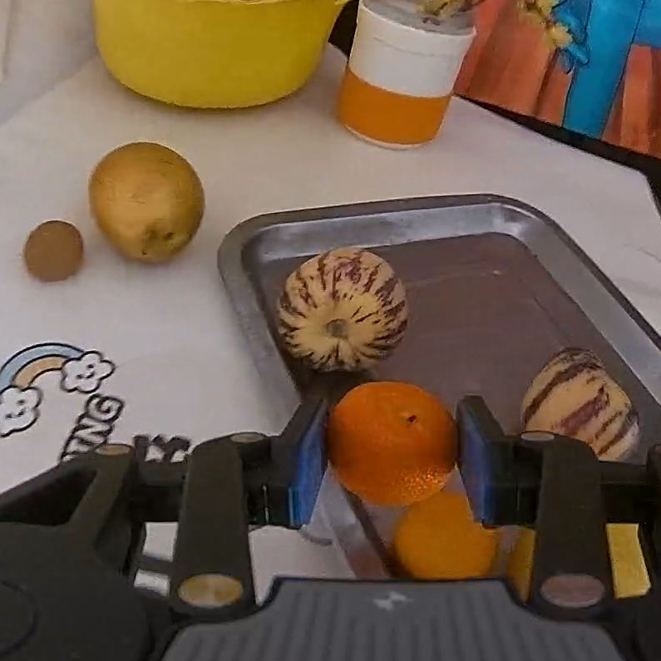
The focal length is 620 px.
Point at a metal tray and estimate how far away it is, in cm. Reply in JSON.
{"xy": [500, 288], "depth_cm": 32.4}
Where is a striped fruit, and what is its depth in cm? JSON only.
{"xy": [342, 314], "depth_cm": 22.9}
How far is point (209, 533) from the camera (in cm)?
7.1
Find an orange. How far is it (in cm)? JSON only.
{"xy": [388, 434], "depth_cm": 13.3}
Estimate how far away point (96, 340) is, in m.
0.230
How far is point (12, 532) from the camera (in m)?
0.061
